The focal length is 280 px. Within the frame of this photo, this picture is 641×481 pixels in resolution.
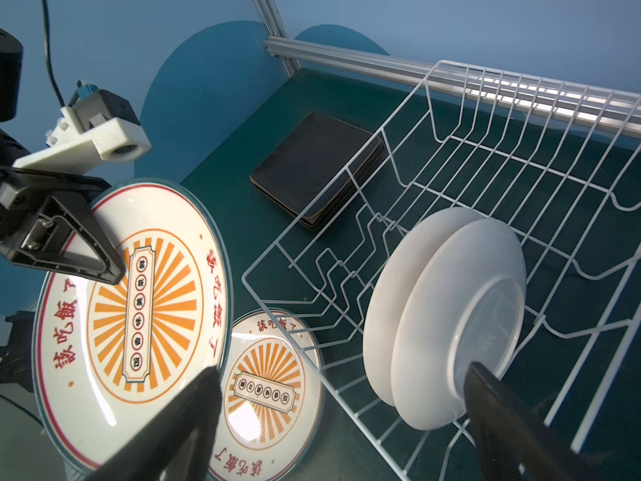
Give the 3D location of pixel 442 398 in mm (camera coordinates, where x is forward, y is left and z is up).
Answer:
(240, -106, -126)

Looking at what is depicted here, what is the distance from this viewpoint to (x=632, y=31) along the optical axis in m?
0.289

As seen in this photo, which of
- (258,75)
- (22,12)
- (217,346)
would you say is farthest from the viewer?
(258,75)

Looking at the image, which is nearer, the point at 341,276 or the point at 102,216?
the point at 102,216

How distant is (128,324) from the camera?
0.736ft

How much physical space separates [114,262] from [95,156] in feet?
0.267

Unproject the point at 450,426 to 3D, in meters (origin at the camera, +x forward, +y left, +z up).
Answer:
(0.312, -0.146, -0.192)

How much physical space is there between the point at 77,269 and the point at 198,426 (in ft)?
0.701

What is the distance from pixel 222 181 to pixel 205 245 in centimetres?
52.4

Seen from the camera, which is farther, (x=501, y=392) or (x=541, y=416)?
(x=541, y=416)

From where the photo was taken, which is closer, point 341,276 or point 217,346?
point 217,346

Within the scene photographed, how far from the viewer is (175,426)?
0.248 feet

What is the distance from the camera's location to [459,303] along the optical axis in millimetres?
222

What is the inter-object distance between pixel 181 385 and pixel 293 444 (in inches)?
8.43

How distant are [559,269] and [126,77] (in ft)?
2.800

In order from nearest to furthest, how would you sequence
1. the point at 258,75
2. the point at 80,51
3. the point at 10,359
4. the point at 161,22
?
the point at 10,359, the point at 80,51, the point at 161,22, the point at 258,75

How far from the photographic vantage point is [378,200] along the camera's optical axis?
47.9cm

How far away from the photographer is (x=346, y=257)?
45.0 cm

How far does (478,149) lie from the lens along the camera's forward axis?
45.0 cm

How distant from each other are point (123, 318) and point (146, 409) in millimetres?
65

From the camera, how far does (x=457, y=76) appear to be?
1.411 ft

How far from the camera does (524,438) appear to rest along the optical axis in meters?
0.066

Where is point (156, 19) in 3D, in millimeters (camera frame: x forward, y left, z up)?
(594, 355, 447)
